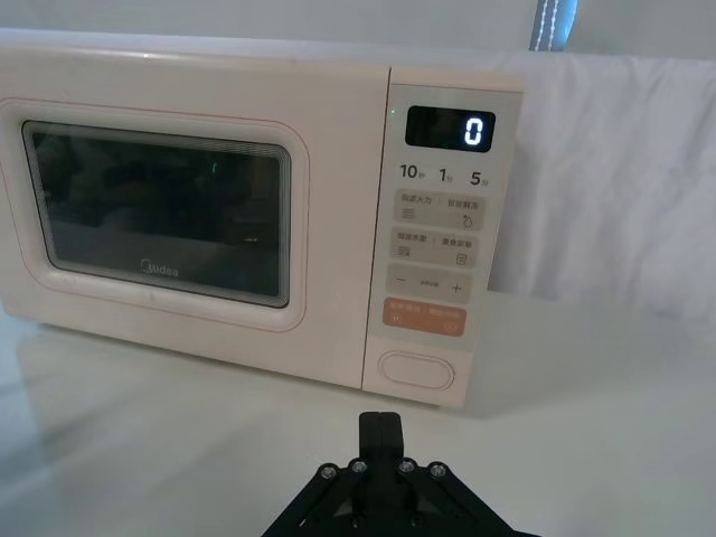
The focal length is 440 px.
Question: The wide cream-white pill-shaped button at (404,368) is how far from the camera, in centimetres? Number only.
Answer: 33.6

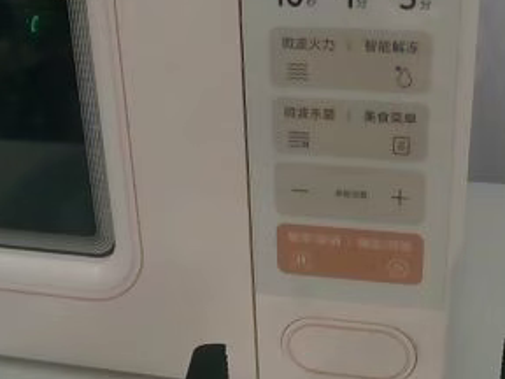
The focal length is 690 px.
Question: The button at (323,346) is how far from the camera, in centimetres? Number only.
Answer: 29.3

